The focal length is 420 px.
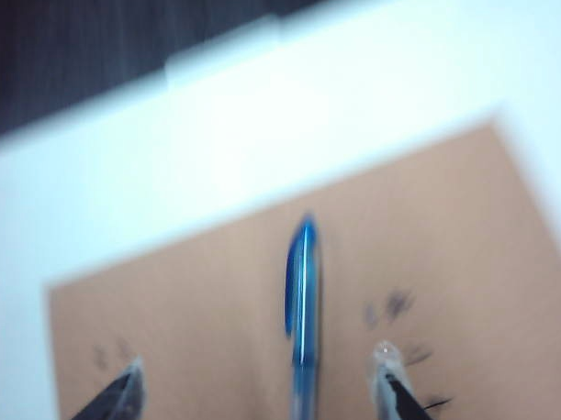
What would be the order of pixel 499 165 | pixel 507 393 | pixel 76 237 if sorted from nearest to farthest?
pixel 507 393 → pixel 499 165 → pixel 76 237

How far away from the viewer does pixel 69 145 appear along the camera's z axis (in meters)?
0.264

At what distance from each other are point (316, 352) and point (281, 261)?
0.048 metres

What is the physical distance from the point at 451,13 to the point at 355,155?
0.104m

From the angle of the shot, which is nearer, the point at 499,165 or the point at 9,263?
the point at 499,165

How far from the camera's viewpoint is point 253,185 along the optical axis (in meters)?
0.235

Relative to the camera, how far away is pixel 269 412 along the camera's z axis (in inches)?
7.63

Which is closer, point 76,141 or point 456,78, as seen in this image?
point 456,78

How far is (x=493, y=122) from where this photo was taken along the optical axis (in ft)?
0.714

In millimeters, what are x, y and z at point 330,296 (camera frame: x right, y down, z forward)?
(25, 43, 206)

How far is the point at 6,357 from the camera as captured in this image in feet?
0.737

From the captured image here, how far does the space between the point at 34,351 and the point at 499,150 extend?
10.37 inches

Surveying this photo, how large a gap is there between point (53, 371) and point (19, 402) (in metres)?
0.023

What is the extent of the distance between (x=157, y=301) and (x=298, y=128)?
12.2 cm

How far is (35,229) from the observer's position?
0.248 meters

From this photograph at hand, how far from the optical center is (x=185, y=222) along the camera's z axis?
9.19 inches

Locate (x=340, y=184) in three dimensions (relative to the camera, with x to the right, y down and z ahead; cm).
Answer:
(3.2, -1.4, 22.5)

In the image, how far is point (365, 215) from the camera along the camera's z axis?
0.708 ft

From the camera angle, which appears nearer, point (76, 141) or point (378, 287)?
point (378, 287)

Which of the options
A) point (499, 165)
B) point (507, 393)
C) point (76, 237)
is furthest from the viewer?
point (76, 237)

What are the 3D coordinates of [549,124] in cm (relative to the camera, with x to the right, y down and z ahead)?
(13.7, -4.4, 21.1)

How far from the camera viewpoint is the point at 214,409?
197mm

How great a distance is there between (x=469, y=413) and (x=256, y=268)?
4.61 inches
